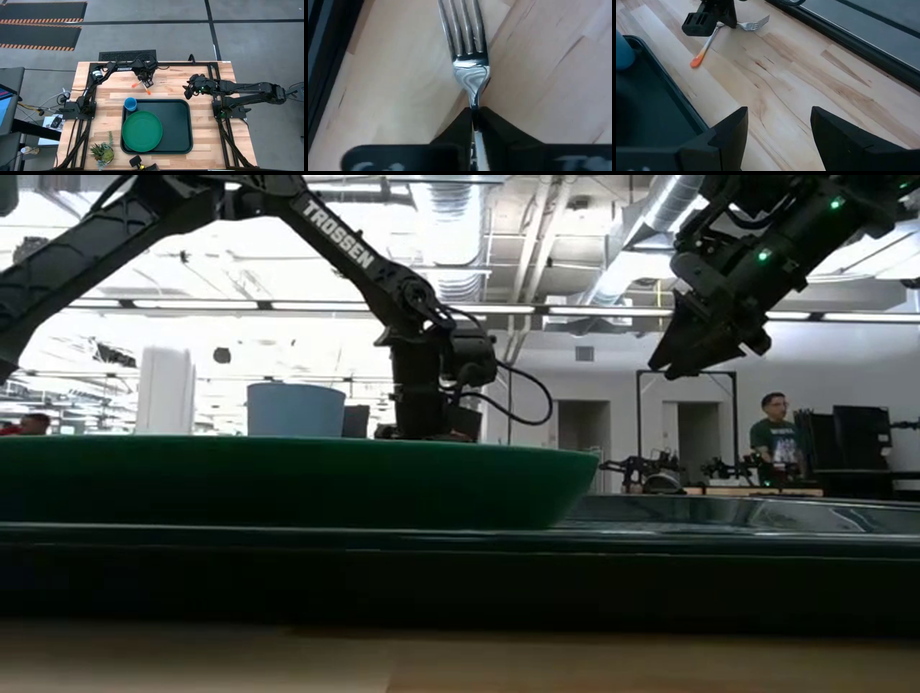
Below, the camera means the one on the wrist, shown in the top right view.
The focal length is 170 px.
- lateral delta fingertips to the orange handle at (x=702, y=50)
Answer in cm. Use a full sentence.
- The horizontal offset in the image from the tool tip to the orange handle at (x=702, y=50) is 13.9 centimeters left.
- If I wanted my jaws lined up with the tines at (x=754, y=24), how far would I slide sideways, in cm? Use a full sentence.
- Seen from the wrist camera, the tines at (x=754, y=24) is offset from the fingertips by 3.4 centimeters left.
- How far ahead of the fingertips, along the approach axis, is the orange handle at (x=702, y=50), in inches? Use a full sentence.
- Along where the gripper points, the separation between its tips and the orange handle at (x=702, y=50) is 10.3 inches.
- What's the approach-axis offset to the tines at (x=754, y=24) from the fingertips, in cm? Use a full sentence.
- Measured along the approach axis, the fingertips are short of the tines at (x=754, y=24) by 31.1 centimeters.
